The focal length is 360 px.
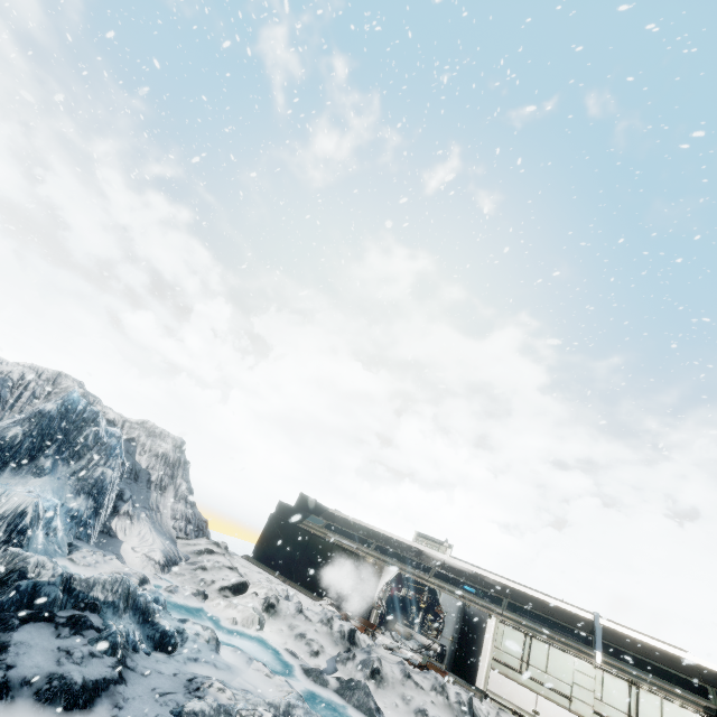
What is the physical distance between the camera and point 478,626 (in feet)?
53.3

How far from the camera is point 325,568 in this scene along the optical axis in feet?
66.5

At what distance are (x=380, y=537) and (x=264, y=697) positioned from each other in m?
14.1

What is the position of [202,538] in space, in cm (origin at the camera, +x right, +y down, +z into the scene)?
(-924, 1063, 2120)

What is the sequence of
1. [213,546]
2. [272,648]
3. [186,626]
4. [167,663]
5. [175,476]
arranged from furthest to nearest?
[175,476]
[213,546]
[272,648]
[186,626]
[167,663]

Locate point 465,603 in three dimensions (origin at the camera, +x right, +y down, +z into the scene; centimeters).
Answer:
(503, 1151, 1686)

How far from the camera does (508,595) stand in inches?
715

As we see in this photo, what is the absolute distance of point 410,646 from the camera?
1689 centimetres

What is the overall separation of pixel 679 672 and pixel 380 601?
12.4m

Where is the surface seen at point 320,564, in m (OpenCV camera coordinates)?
(-2.15, 11.76, 20.50)

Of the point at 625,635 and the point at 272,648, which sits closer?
the point at 272,648

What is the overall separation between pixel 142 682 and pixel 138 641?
142cm

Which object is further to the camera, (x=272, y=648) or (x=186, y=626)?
(x=272, y=648)

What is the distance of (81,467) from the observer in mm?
16609

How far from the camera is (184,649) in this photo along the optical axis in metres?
9.54

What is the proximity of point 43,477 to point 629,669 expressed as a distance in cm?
2461

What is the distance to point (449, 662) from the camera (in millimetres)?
15812

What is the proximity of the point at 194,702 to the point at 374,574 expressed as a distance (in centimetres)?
1324

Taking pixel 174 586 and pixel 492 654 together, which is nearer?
pixel 174 586

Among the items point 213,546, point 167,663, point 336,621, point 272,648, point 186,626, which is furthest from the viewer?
point 213,546

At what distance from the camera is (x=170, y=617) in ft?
35.0

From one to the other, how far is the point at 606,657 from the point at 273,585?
14397 mm

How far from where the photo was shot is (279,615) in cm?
1491
